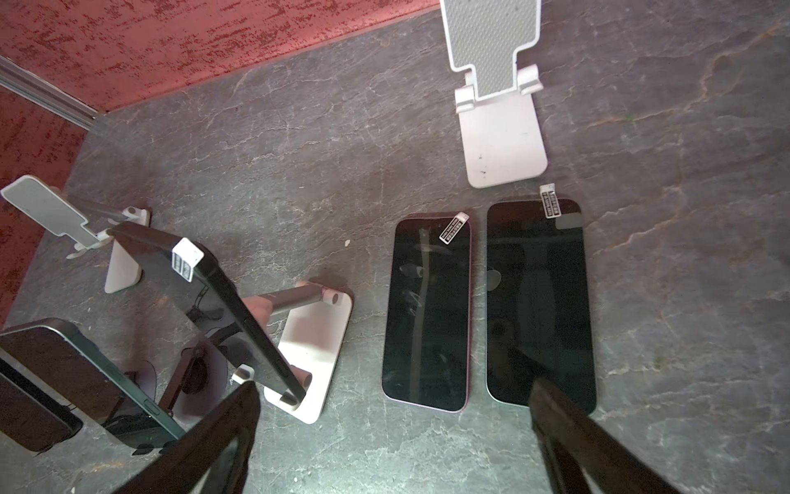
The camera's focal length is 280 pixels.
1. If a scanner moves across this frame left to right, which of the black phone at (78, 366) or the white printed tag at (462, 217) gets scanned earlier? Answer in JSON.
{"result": "the black phone"}
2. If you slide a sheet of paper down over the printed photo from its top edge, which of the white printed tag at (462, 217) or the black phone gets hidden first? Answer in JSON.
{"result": "the white printed tag"}
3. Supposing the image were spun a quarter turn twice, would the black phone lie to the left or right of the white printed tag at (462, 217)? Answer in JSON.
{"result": "right"}
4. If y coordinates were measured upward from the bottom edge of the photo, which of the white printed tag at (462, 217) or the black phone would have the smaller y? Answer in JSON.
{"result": "the black phone"}
